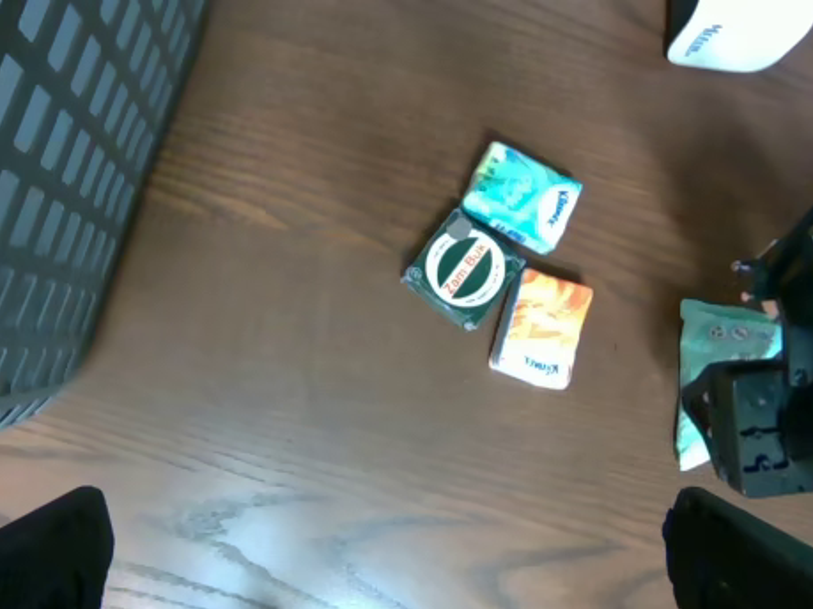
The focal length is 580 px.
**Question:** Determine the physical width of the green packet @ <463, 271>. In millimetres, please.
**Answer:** 64

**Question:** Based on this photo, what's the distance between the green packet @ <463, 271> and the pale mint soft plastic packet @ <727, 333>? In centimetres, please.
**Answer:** 20.8

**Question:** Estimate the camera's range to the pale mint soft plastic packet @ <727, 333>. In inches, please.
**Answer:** 16.8

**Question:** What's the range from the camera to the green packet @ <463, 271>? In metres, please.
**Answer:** 0.400

